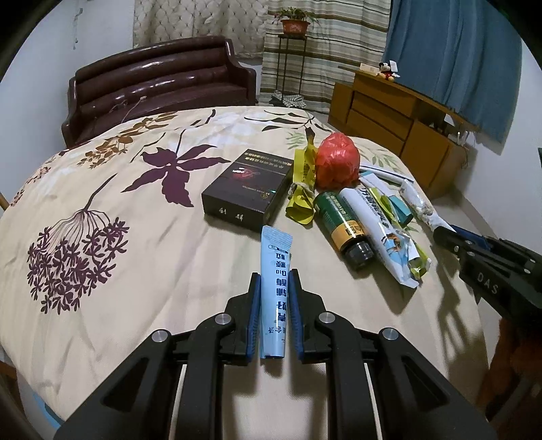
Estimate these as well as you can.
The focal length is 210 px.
1. Is the flowered tablecloth at (102, 190) out past 30 centimeters from the camera?
[A] No [B] Yes
A
2. Please give distance of pixel (295, 54) from the green bottle at (342, 225).
[A] 499.5 centimeters [B] 241.6 centimeters [C] 1032.7 centimeters [D] 116.9 centimeters
B
3. At what distance from the camera does pixel (276, 69) appear?
[A] 189.9 centimeters [B] 47.1 centimeters [C] 119.4 centimeters [D] 75.0 centimeters
A
4. How far away from the viewer does the long white milk-powder packet at (379, 234) sit?
[A] 25.8 centimeters [B] 7.4 centimeters [C] 3.9 centimeters [D] 13.8 centimeters
D
5. 30 centimeters — is the green bottle at (342, 225) closer than that to the camera?
[A] No [B] Yes
B
6. Is the gap between the camera and the crumpled yellow wrapper at (300, 196) smaller than 44 centimeters?
[A] No [B] Yes
B
7. If I'm looking through this camera, how far away is the red plastic bag at (337, 161)?
[A] 19.0 centimeters [B] 27.2 centimeters
A
8. Less than 7 centimeters from the camera: is that where the dark box at (246, 190) is?
[A] Yes [B] No
B
